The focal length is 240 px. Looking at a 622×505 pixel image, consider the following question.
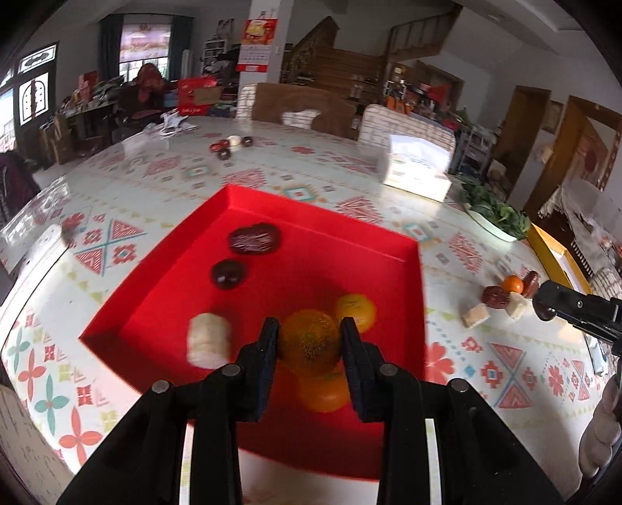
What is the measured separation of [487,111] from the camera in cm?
282.5

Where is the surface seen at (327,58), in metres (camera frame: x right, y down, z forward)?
(0.297, -3.455, 2.964)

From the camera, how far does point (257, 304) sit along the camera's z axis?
0.638 ft

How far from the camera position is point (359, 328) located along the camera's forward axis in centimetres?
17.4

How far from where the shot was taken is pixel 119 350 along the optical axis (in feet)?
0.44

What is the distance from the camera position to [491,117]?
271.7 cm

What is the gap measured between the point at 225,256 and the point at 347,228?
0.13 m

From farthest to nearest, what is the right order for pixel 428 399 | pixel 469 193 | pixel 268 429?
pixel 469 193 → pixel 268 429 → pixel 428 399

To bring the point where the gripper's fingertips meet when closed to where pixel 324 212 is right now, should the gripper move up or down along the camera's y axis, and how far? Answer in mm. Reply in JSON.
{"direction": "up", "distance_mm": 89}

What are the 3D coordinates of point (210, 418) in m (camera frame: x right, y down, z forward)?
(-0.029, 0.045, 0.053)

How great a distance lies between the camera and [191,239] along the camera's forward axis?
22.5 cm

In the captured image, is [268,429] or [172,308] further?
[172,308]

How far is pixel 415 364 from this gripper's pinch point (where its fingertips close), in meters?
0.09

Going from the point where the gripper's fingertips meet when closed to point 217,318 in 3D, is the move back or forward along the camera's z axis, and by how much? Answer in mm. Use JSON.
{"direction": "forward", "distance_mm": 21}

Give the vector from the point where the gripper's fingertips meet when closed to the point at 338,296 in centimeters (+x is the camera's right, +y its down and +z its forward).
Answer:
(2.6, -0.3, 8.6)

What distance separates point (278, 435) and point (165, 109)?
388.3 centimetres

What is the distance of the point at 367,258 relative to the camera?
10.27 inches

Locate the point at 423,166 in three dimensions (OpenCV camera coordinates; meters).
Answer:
(0.221, -0.187, 0.401)

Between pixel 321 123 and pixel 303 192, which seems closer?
pixel 303 192

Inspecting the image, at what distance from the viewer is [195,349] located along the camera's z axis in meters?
0.13

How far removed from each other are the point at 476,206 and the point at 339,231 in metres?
0.35

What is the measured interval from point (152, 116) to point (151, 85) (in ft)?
1.58

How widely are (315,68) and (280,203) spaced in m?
4.07

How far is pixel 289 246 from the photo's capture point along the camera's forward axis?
0.827 ft

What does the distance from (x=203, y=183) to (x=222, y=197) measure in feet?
0.33

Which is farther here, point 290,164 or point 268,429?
point 290,164

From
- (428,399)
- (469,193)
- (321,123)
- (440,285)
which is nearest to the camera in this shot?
(428,399)
